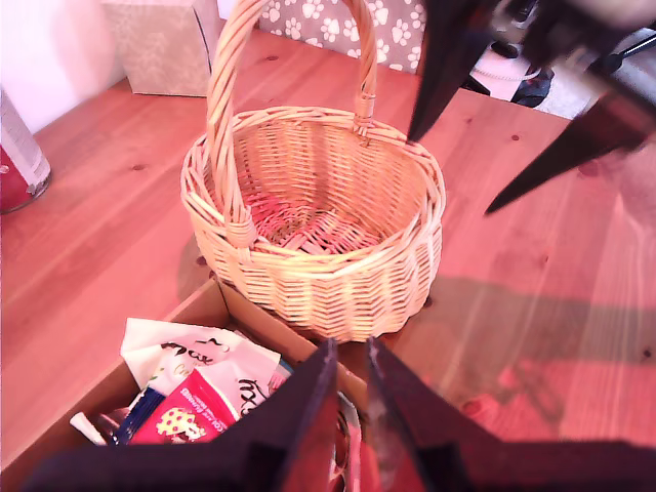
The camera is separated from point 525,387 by 37.9 cm.
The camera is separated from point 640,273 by 45.2 cm.
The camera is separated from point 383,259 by 30.6 cm.
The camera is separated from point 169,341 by 32.7 cm.
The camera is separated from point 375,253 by 30.5 cm.
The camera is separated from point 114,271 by 45.0 cm.
